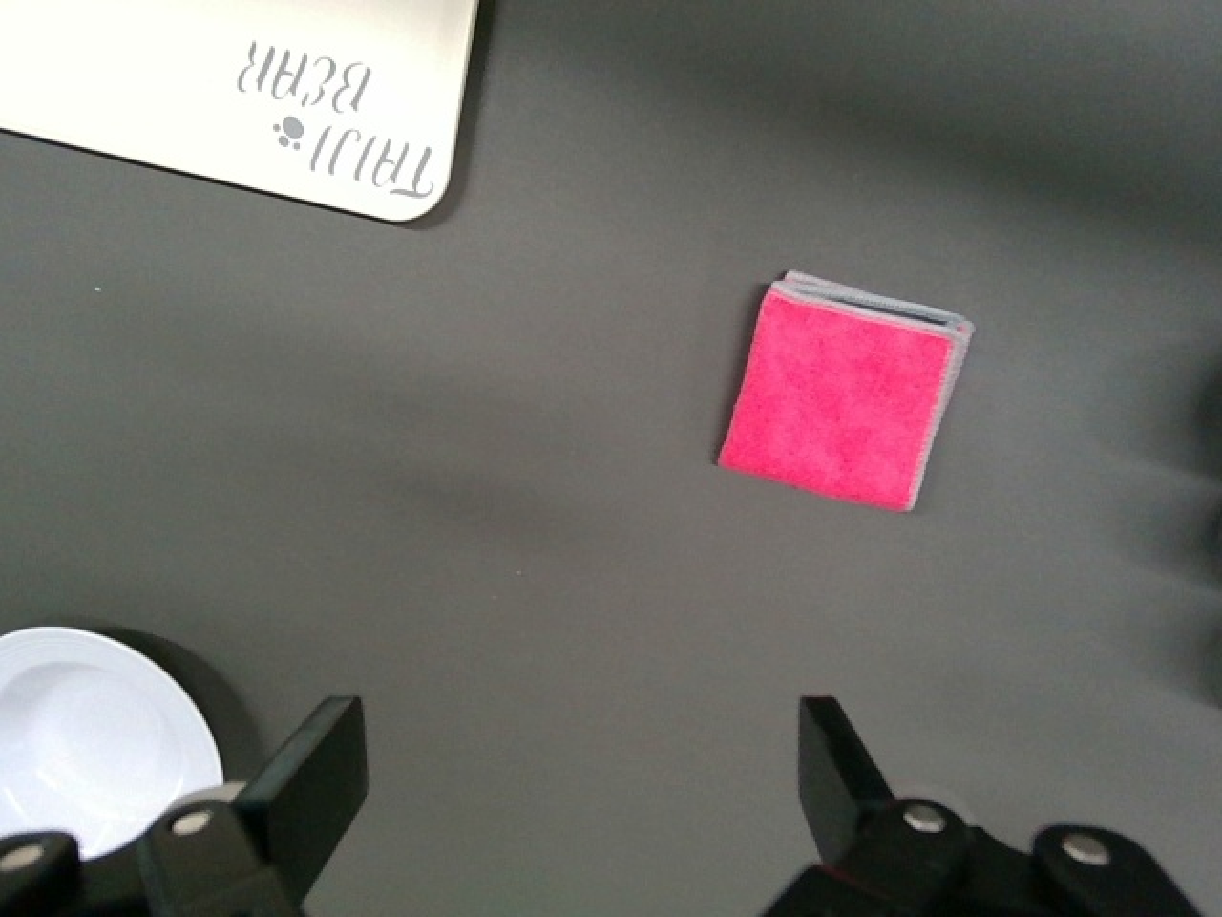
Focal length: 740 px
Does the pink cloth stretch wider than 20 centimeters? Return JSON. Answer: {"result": false}
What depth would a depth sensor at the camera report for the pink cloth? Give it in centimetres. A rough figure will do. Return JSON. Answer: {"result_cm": 44}
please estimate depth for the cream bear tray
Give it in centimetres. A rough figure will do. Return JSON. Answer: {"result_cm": 45}
